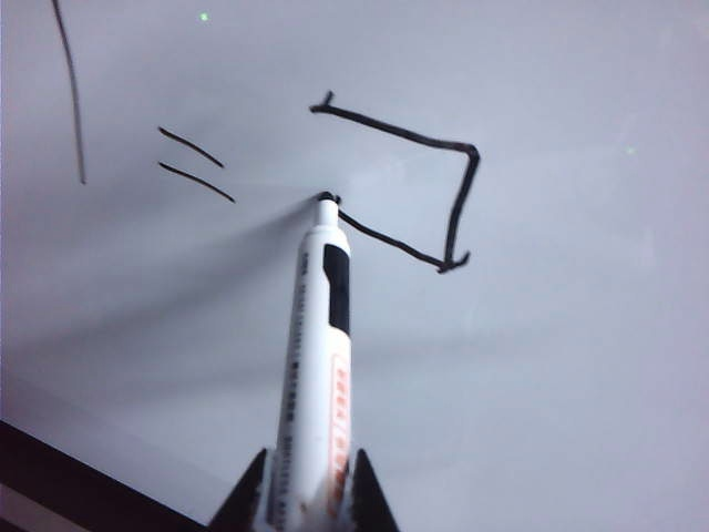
I need to know which of the point at 372,17 and the point at 347,195 is farther from the camera.

The point at 347,195

Can you tell how far the point at 493,447 is from the camera?

211 mm

How far from the camera would you say the point at 422,45 is?

132 mm

When you look at this photo, can you tell me which of the two, the point at 285,16 or the point at 201,401, is positioned farther away from the camera that took it?

The point at 201,401

How far is the point at 347,43 located from the point at 422,45?

21 mm

Report the depth value at the point at 347,43.

138 mm

Report the point-to-point distance between the point at 201,401 and the point at 493,447.

154 mm

